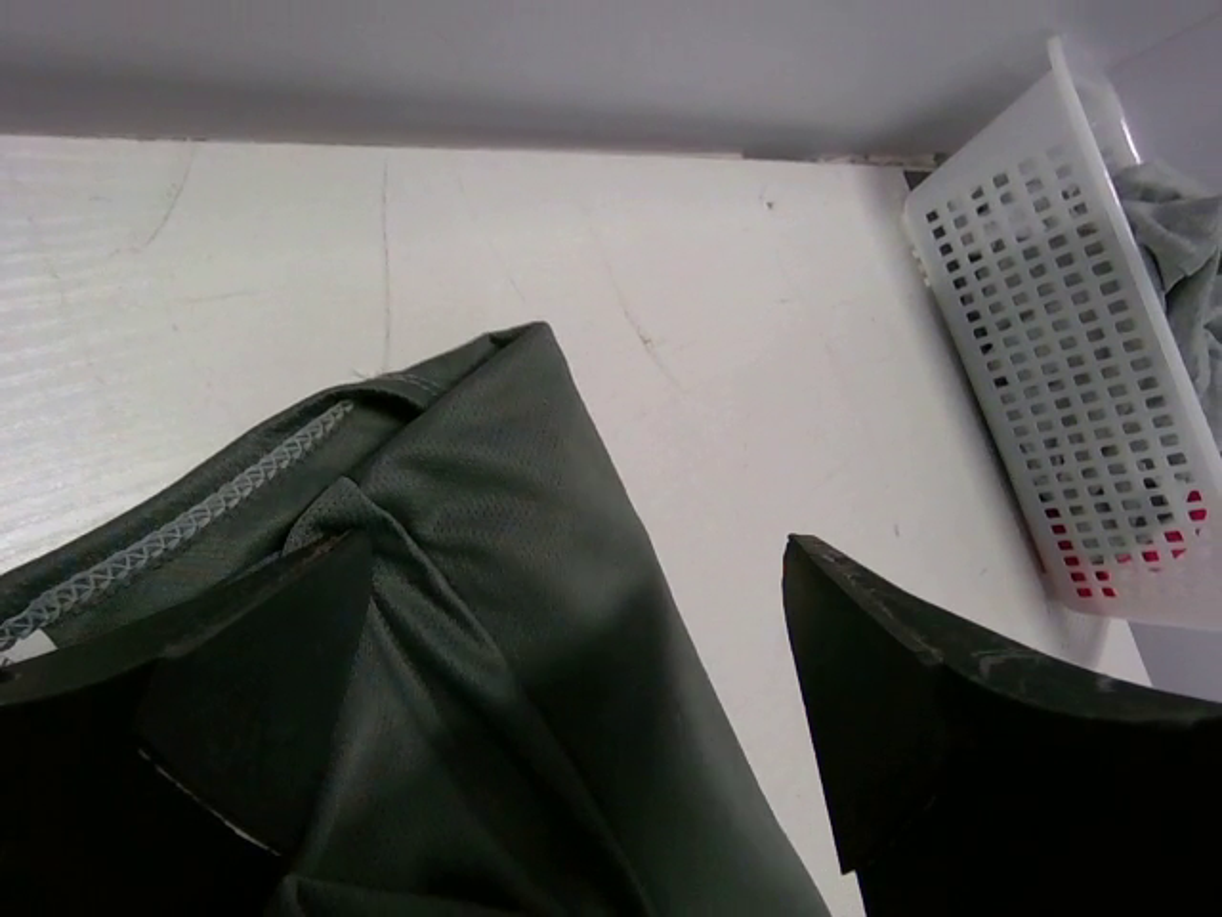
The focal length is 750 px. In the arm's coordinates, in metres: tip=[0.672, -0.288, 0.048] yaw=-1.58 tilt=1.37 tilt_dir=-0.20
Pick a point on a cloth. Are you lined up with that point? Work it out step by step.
Cloth: at (1173, 214)
Where the gripper would land if it went straight down: (499, 572)
Gap right in the image ≈ 0.302 m
Gap up in the image ≈ 0.215 m
Image right, in the arm's axes = (cos(yaw), sin(yaw)) = (cos(-1.58), sin(-1.58)) = (-0.009, -1.000)
Image up, in the arm's axes = (-sin(yaw), cos(yaw)) = (1.000, -0.009)
Move = gap right × image right + gap up × image up = 0.302 × (-0.009, -1.000) + 0.215 × (1.000, -0.009) = (0.212, -0.304) m
New position = tip + move = (0.672, -0.288) + (0.212, -0.304) = (0.884, -0.592) m
Distance to move = √(0.212² + (-0.304)²) = 0.371 m
Lined up (within 0.02 m)? 0.371 ≥ 0.02, so no
